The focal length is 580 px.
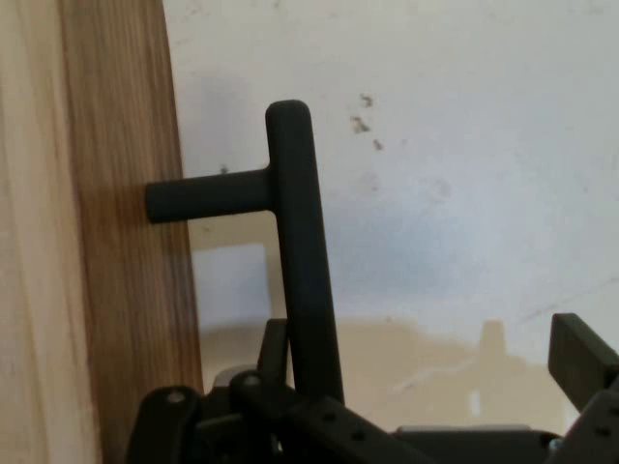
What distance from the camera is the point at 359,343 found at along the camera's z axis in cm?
24.7

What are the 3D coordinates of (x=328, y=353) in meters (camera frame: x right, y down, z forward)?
(0.005, 0.036, 0.171)

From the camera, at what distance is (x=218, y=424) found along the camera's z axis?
12.2cm

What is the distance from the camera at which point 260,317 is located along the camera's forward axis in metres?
0.250

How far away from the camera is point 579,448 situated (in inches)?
3.87

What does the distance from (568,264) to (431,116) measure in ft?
0.274

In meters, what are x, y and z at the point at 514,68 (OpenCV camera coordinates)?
(0.087, -0.070, 0.251)

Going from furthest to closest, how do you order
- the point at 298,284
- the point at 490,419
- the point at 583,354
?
the point at 490,419 → the point at 298,284 → the point at 583,354

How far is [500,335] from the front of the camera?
0.243 m

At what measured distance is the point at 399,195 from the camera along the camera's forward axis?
25.0cm

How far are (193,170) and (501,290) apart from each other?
141 mm

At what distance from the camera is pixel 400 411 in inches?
9.57

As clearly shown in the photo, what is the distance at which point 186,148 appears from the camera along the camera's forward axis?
25.8cm

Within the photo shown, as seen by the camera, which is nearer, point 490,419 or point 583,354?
point 583,354

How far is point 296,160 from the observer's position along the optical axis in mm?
173

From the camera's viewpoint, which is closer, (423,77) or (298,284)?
(298,284)

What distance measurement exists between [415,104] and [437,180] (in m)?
0.034

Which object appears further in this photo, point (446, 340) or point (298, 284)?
point (446, 340)

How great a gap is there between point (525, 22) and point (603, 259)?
10.5cm

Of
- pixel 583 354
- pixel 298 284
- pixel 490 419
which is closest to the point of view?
pixel 583 354

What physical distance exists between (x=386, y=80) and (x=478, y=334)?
115 mm

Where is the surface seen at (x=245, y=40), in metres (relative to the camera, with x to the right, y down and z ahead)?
(-0.029, -0.085, 0.260)

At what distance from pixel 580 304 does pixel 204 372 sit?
6.25 inches
